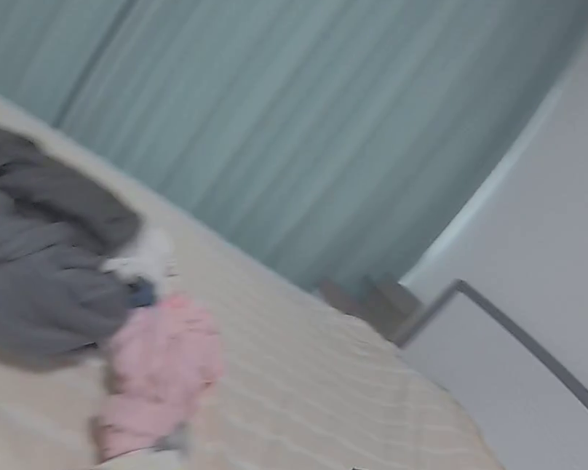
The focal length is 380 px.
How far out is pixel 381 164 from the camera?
175.0cm

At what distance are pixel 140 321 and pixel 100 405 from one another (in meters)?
0.103

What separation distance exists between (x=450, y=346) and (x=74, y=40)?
1.905 m

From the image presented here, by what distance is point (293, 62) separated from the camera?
1476 mm

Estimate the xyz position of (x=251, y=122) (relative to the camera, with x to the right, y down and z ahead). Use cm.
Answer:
(-15.5, -44.9, 150.7)

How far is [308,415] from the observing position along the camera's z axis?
65.8 cm

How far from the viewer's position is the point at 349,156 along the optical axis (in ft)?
5.541

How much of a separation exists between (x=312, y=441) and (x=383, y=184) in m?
1.386

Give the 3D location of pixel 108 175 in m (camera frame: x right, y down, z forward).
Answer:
(-0.544, -0.194, 1.043)

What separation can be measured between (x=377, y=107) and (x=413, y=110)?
182 mm

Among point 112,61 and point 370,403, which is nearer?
point 370,403

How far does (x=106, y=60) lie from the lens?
49.16 inches

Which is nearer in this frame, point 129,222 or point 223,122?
point 129,222

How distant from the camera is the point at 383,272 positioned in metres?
1.992

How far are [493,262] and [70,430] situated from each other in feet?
5.844

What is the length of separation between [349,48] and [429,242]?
102.1cm

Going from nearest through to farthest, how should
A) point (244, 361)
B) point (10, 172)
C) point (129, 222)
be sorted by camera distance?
point (10, 172)
point (129, 222)
point (244, 361)

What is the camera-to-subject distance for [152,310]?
1.323ft

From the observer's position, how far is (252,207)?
163.7 centimetres

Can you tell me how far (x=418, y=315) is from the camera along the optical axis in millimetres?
1791

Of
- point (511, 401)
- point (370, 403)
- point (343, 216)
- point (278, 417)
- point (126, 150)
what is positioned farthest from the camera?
point (343, 216)

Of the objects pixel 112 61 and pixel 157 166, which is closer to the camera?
pixel 112 61

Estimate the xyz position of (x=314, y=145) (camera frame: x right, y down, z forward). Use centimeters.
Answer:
(9.3, -37.1, 162.3)
